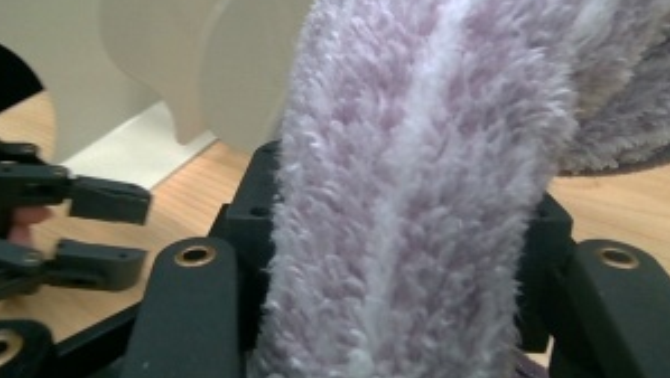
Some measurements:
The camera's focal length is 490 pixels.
Q1. Which is at a greater distance from the camera, the dividers at (160, 27) or the slipper at (447, 171)? Use a full sentence.
A1. Measured from the camera, the farther of the dividers at (160, 27) and the slipper at (447, 171) is the dividers.

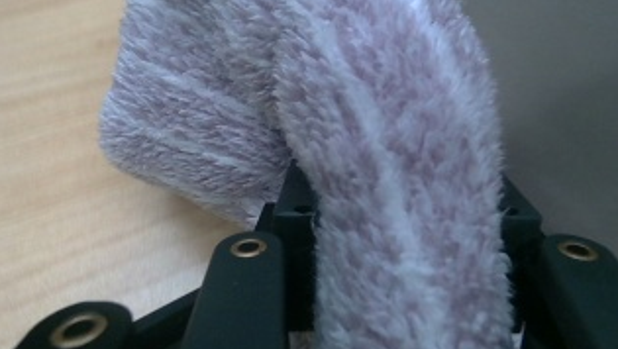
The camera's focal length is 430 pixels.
Q2. Which is at a greater distance from the camera, the fluffy lilac cloth at (342, 118) or point (32, 275)? Use a full sentence.
A2. Measured from the camera, the farther of the fluffy lilac cloth at (342, 118) and point (32, 275) is point (32, 275).

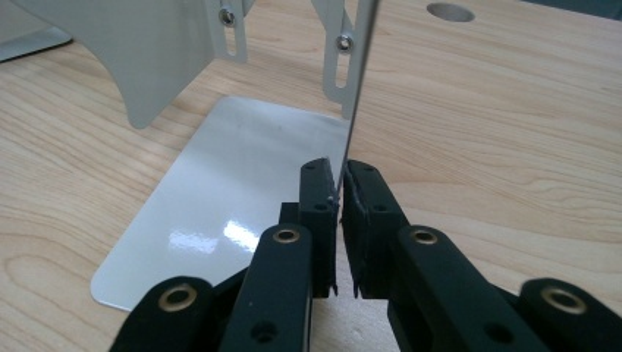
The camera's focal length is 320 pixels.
Q3. Which is at a greater distance from the camera, point (100, 103) or point (140, 219)? Use a full sentence.
A3. Measured from the camera, the farther of point (100, 103) and point (140, 219) is point (100, 103).

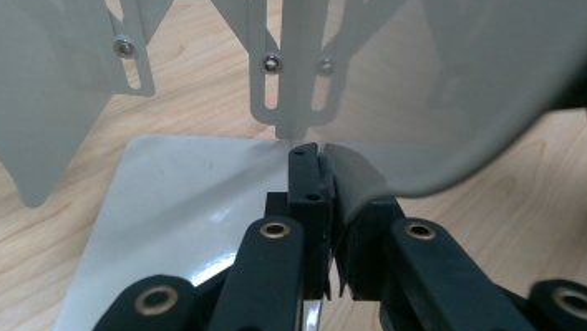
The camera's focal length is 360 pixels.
Q4. Which is at a greater distance from the camera, point (513, 217) or point (38, 186)? Use a full sentence.
A4. Measured from the camera, the farther of point (513, 217) and point (38, 186) is point (513, 217).

